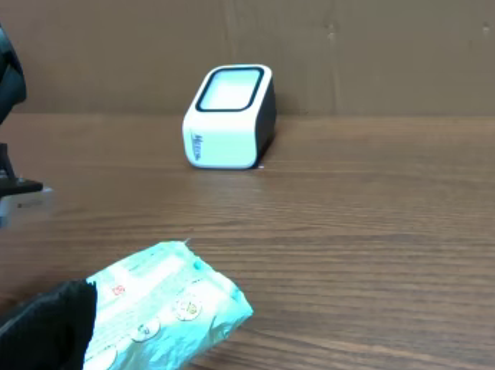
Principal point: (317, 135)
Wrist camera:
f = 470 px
where's the small white barcode scanner relative to the fingertips? xyz in cm, axes x forward, y right, z up
[42.7, -9.7, 5.4]

Output the position of the pale green packet relative to the camera: x, y, z in cm, axes x forward, y right, z up.
[21.8, -6.8, -8.1]

